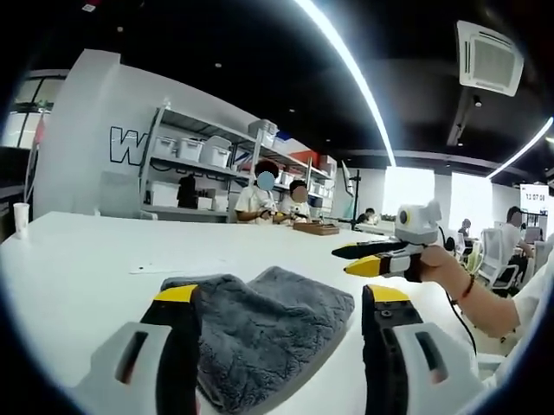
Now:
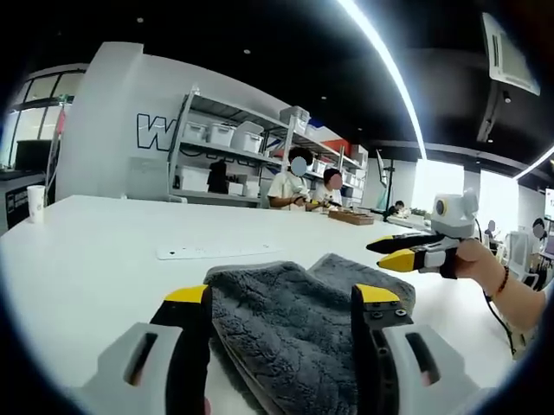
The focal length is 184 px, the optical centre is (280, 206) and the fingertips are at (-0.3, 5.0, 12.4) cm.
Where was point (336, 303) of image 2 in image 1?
[267, 310]
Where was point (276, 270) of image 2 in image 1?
[216, 281]
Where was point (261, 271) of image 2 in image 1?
[204, 282]
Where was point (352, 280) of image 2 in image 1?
[290, 290]
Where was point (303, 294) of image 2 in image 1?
[236, 301]
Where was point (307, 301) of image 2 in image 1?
[240, 306]
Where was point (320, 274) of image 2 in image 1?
[261, 285]
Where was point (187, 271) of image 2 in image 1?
[154, 284]
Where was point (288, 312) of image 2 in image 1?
[223, 315]
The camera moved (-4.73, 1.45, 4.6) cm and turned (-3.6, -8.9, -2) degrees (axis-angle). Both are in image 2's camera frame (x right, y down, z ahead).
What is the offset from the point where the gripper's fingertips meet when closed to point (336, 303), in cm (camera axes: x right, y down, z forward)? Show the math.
Match in image 1: (267, 310)
Lens distortion: too large to triangulate
Depth by eye ≈ 15.4 cm
Right of the camera ≈ 5.4 cm
Down from the camera ≈ 9.4 cm
Offset = (right, down, depth) - fingertips = (5.4, 9.4, 15.4) - (-0.3, 5.0, 12.4) = (5.7, 4.4, 3.0) cm
Between the fingers? no
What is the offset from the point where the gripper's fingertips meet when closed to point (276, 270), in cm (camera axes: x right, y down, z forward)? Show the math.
Match in image 1: (216, 281)
Lens distortion: too large to triangulate
Depth by eye ≈ 18.5 cm
Right of the camera ≈ -0.4 cm
Down from the camera ≈ 6.7 cm
Offset = (right, down, depth) - fingertips = (-0.4, 6.7, 18.5) - (-0.3, 5.0, 12.4) = (-0.1, 1.7, 6.1) cm
Between the fingers? no
